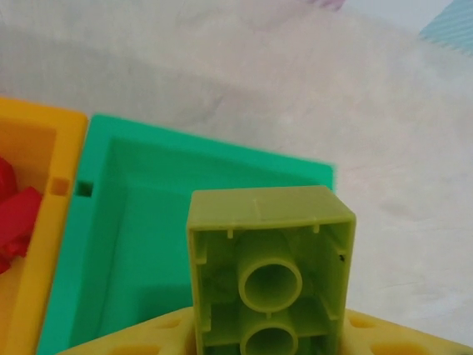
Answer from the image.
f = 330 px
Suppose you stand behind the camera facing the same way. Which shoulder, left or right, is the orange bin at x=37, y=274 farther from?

right

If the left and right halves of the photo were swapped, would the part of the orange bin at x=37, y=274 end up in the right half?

yes

